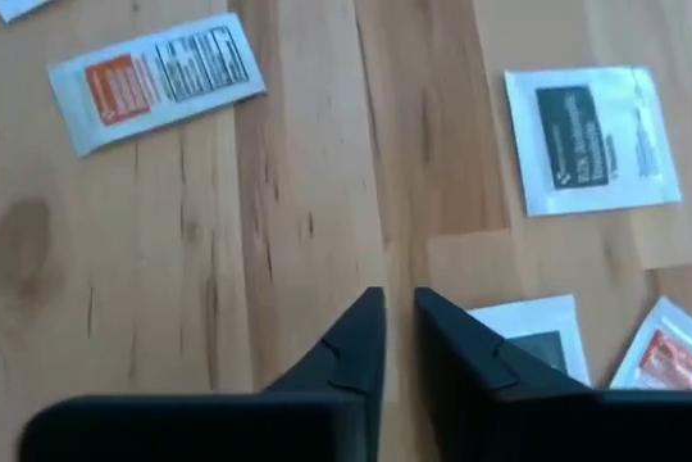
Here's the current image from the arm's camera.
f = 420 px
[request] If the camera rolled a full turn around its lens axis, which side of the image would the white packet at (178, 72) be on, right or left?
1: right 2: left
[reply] 2
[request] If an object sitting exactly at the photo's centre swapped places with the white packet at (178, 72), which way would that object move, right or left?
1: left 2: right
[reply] 1
